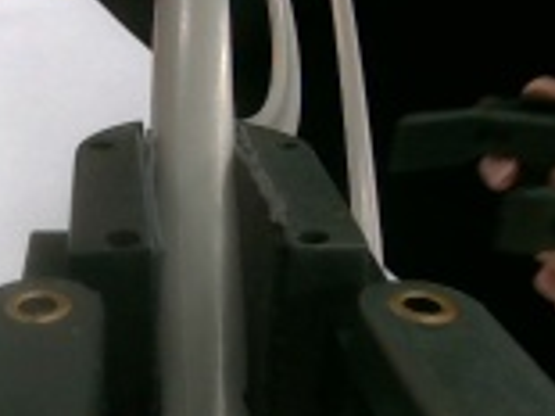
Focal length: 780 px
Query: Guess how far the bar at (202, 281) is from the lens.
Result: 9.8 centimetres
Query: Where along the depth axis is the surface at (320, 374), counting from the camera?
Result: 8.8 centimetres
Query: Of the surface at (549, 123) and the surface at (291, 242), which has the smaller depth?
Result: The surface at (291, 242)
